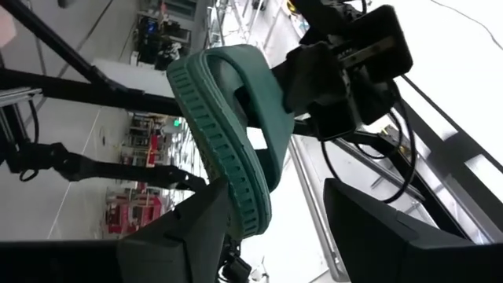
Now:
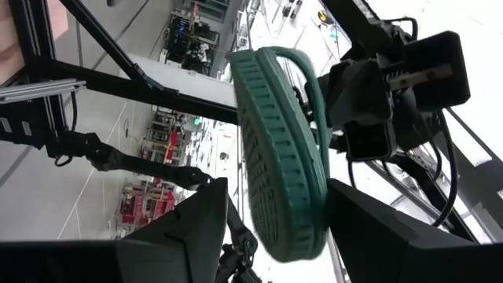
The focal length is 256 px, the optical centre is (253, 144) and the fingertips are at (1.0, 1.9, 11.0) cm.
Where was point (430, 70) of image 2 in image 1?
[375, 44]
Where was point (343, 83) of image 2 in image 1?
[296, 69]
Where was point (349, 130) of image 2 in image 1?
[314, 111]
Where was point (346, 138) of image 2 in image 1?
[314, 120]
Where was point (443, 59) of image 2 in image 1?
[385, 32]
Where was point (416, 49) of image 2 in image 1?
[360, 26]
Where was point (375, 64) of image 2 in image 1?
[324, 46]
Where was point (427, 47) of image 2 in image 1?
[369, 23]
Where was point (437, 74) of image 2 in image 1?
[381, 47]
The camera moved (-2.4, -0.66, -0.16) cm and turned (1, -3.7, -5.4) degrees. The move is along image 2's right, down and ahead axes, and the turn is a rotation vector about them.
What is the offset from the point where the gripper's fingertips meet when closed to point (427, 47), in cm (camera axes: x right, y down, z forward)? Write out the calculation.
Match in image 1: (369, 23)
Lens distortion: small
With the camera's turn undone = (369, 23) rotated by (-1, 3.7, 5.4) degrees = (400, 37)
Disparity in x = 400 - 427 = -27 px
Pixels from centre = 400 - 253 = 147 px
Depth = (focal length * move right - pixels from centre * move ahead) / disparity = (256 * (-2.4) - 147 * (-0.16)) / (-27) = (-614.4 - (-23.52)) / (-27) = -590.88 / (-27) = 21.9 cm
Right of the camera ≈ 15.1 cm
Down from the camera ≈ -8.4 cm
Offset = (right, down, depth) - fingertips = (15.1, -8.4, 21.9) - (1.0, 1.9, 11.0) = (14.1, -10.3, 10.9) cm
Is that point where the fingertips would close? no
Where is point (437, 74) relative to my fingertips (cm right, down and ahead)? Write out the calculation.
Match in image 1: (381, 47)
Lens distortion: small
With the camera's turn undone = (381, 47) rotated by (-1, 3.7, 5.4) degrees = (410, 62)
Disparity in x = 410 - 437 = -27 px
Pixels from centre = 410 - 253 = 157 px
Depth = (focal length * move right - pixels from centre * move ahead) / disparity = (256 * (-2.4) - 157 * (-0.16)) / (-27) = (-614.4 - (-25.12)) / (-27) = -589.28 / (-27) = 21.8 cm
Right of the camera ≈ 15.9 cm
Down from the camera ≈ -6.0 cm
Offset = (right, down, depth) - fingertips = (15.9, -6.0, 21.8) - (1.0, 1.9, 11.0) = (14.9, -7.9, 10.8) cm
Is that point where the fingertips would close? no
